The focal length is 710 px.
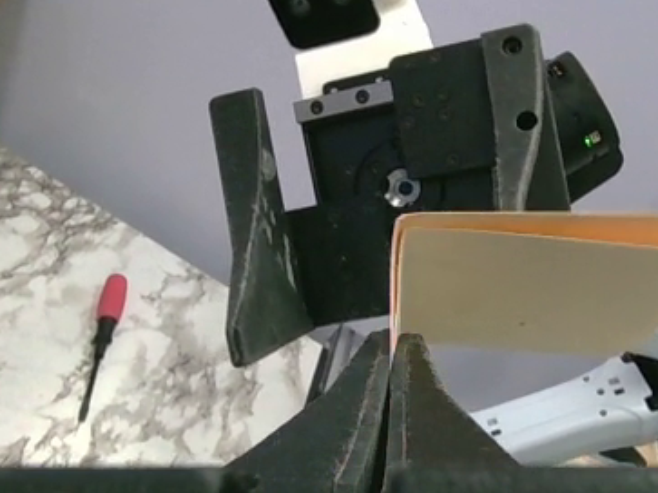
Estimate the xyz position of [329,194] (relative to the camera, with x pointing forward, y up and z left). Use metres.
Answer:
(0.307, 0.022, -0.001)

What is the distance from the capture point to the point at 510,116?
0.246 metres

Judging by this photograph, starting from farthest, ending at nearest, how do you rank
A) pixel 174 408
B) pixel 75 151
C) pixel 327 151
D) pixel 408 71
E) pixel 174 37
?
pixel 75 151 > pixel 174 37 > pixel 174 408 > pixel 327 151 > pixel 408 71

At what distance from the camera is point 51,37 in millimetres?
782

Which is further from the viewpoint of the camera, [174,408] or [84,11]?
[84,11]

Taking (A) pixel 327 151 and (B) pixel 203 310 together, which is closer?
(A) pixel 327 151

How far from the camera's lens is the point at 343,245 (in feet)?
0.962

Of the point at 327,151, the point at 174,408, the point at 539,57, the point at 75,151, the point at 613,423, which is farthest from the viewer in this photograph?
the point at 75,151

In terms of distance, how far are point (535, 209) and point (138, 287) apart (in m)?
0.577

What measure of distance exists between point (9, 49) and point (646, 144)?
26.61 inches

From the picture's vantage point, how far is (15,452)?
0.562 metres

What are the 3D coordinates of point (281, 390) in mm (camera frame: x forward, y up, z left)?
(765, -153, 48)

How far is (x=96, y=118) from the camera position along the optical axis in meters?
0.820

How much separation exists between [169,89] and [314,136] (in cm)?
52.0

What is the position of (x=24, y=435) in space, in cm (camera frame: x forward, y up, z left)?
(57.6, -14.6, 23.1)

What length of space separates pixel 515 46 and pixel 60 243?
23.44 inches

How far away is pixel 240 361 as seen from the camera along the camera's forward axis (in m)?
0.222

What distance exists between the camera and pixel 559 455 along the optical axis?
0.529m

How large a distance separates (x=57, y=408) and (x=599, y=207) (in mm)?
564

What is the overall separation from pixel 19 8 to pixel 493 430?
2.065 feet

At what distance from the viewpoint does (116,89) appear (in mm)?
799

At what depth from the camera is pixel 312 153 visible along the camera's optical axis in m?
0.312

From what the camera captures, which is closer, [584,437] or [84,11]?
[584,437]
